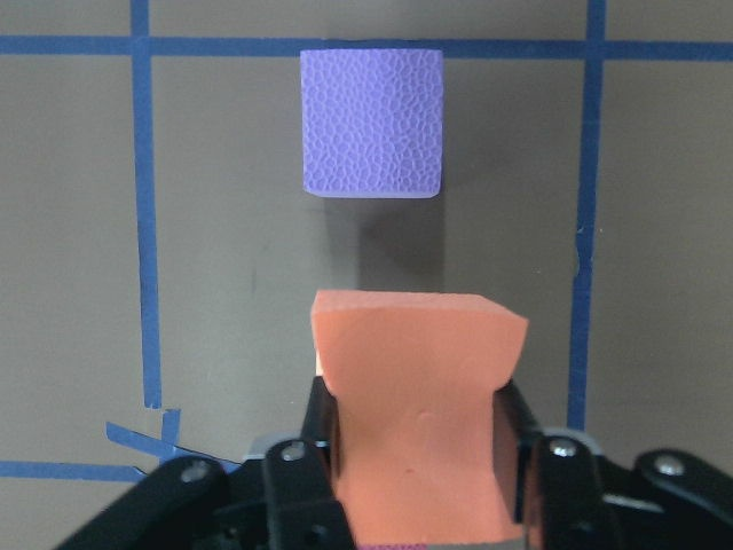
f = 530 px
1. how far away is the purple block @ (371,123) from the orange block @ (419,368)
11.9 centimeters
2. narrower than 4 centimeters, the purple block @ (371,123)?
No
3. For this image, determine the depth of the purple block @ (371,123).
22.0 centimeters
